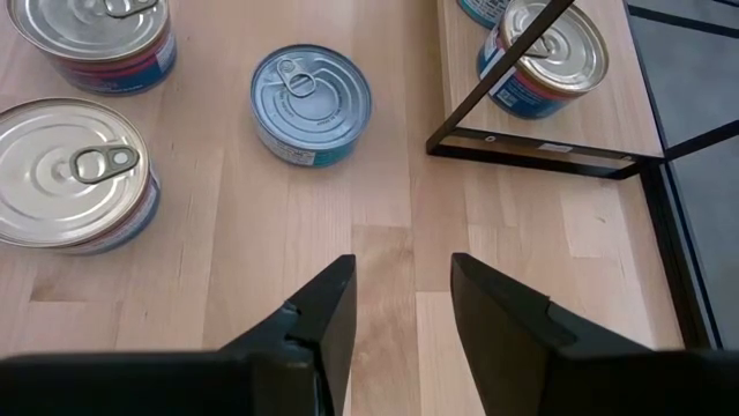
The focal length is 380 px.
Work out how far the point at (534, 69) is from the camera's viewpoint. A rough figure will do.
252 mm
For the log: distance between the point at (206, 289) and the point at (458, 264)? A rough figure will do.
192 mm
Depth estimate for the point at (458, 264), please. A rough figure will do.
100 mm
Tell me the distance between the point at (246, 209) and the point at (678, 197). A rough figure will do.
373 mm
